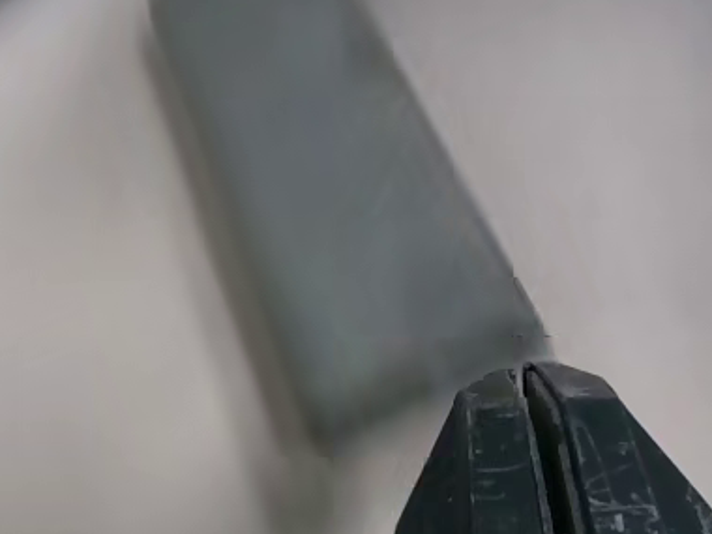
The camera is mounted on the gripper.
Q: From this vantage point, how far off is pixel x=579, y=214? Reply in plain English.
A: From the lens, pixel x=579, y=214 is about 15.1 centimetres away.
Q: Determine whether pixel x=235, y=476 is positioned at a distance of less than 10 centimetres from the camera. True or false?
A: false
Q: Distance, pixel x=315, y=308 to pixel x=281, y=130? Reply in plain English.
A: The distance separating pixel x=315, y=308 and pixel x=281, y=130 is roughly 4.8 centimetres.
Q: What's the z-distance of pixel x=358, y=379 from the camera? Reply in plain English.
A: The distance between the camera and pixel x=358, y=379 comes out to 14.1 centimetres.
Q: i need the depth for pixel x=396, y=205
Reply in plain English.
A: The image puts pixel x=396, y=205 at a depth of 16.0 centimetres.
